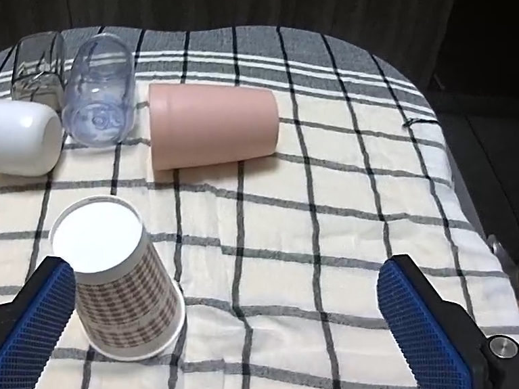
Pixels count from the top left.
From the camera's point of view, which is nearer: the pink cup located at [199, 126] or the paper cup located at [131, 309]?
the paper cup
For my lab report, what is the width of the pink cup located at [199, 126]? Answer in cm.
6.5 centimeters
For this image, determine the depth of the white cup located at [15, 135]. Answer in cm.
31.2 centimeters
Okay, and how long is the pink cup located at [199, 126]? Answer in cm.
10.3 centimeters
